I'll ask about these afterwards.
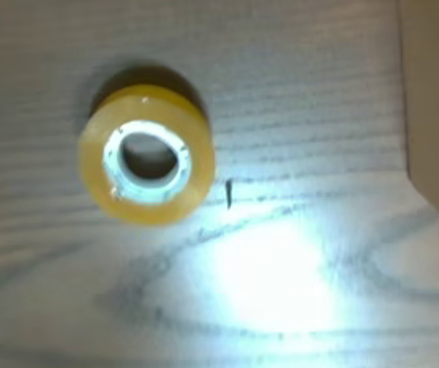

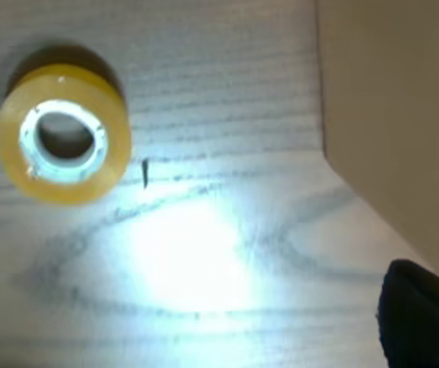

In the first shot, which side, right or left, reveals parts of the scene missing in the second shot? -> left
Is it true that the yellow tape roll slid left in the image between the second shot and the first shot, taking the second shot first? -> no
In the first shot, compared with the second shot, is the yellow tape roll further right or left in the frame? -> right
